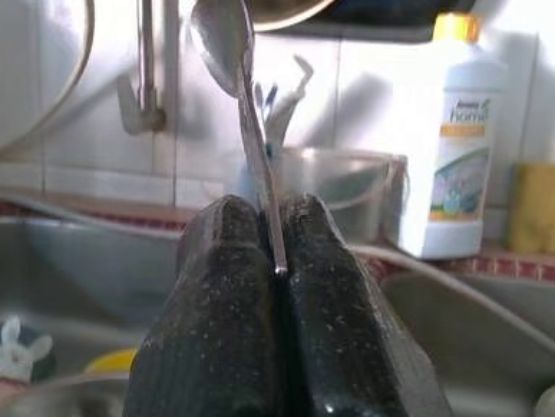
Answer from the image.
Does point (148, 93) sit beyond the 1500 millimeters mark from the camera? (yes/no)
No.
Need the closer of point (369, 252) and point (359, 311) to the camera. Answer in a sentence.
That's point (359, 311).
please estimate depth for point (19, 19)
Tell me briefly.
Looks like 700 millimeters.
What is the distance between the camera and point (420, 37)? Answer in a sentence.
I'd say 599 millimeters.
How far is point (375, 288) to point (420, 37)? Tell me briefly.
Straight line: 570 millimeters.
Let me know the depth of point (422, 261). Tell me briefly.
About 571 millimeters.
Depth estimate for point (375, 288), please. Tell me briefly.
Maybe 75 millimeters.
